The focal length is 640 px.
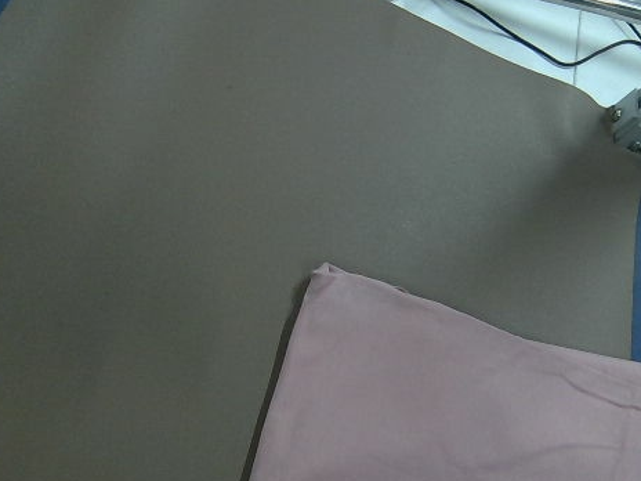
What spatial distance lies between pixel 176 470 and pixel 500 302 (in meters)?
0.20

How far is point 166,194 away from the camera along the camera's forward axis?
0.32 m

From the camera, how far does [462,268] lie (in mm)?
363

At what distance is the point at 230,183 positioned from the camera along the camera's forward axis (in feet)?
1.10

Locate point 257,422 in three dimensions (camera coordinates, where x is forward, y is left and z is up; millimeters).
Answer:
(291, 29, -83)

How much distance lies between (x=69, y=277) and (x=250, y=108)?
0.443ft

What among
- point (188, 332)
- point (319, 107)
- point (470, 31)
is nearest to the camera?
point (188, 332)

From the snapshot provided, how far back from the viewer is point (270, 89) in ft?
1.21

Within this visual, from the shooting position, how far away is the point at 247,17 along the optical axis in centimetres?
38.5

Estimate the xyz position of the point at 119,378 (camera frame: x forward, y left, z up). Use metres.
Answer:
(0.279, 0.088, -0.060)

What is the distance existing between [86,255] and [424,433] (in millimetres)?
183

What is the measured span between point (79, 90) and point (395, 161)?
17.4 cm

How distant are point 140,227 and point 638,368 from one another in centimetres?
29.5

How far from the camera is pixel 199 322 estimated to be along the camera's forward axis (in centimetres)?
30.1

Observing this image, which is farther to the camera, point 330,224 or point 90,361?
point 330,224

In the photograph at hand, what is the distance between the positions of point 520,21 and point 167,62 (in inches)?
15.98

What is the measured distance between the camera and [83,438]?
0.867ft

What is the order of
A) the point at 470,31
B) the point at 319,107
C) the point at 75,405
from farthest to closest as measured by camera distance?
the point at 470,31 > the point at 319,107 > the point at 75,405

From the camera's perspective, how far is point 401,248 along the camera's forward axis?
1.166ft

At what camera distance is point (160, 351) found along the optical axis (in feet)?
0.95

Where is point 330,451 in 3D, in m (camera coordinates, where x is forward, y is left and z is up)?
(0.294, -0.005, -0.098)

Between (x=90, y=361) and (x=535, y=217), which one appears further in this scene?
(x=535, y=217)

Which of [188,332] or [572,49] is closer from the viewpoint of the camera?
[188,332]
